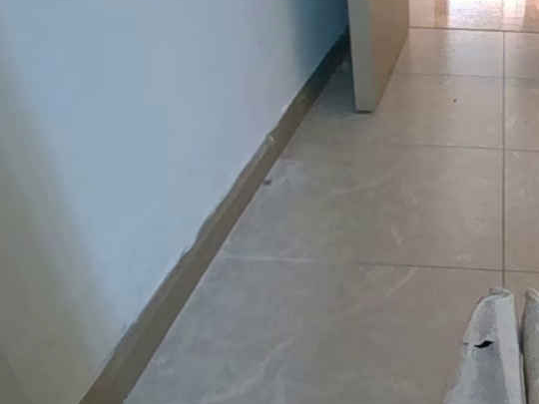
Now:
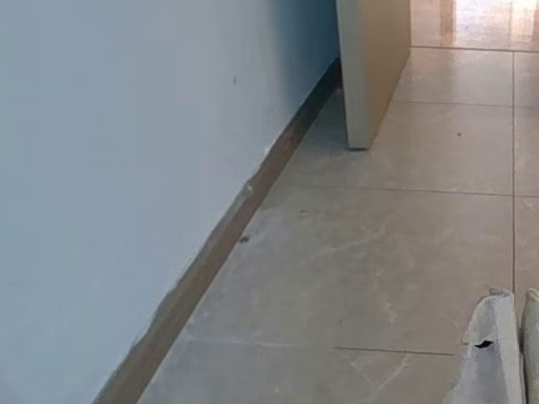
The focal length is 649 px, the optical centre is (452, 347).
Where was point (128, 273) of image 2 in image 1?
[180, 192]
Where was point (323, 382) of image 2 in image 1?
[343, 287]
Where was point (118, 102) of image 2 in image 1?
[174, 46]
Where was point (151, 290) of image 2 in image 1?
[195, 211]
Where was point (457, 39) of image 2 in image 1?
[452, 20]
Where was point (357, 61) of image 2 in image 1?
[364, 30]
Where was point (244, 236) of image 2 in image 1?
[267, 180]
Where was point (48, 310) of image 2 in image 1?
[125, 208]
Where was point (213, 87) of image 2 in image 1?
[242, 45]
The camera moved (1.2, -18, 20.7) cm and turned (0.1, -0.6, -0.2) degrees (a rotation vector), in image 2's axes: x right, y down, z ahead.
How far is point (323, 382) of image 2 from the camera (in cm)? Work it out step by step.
Match in image 1: (343, 287)
Lens distortion: small
Without the rotation = (343, 287) rotated by (-0.1, 0.6, 0.2) degrees = (350, 288)
Parallax in y = 288 − 382 = -94 px
Pixels from centre = 288 − 347 = -59 px
Depth = (focal length × move down − pixels from centre × move ahead) ÷ parallax = (649 × (-18) − (-59) × 20.7) ÷ (-94) = (-11682 − (-1221.3)) ÷ (-94) = -10460.7 ÷ (-94) = 111.3 cm
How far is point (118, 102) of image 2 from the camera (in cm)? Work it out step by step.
Match in image 1: (174, 46)
Lens distortion: small
Without the rotation = (174, 46) rotated by (-0.1, 0.6, 0.2) degrees = (183, 48)
Parallax in x = 183 − 118 = 65 px
Pixels from centre = 183 − 452 = -269 px
Depth = (focal length × move right − pixels from centre × move ahead) ÷ parallax = (649 × 1.2 − (-269) × 20.7) ÷ 65 = (778.8 − (-5568.3)) ÷ 65 = 6347.1 ÷ 65 = 97.6 cm
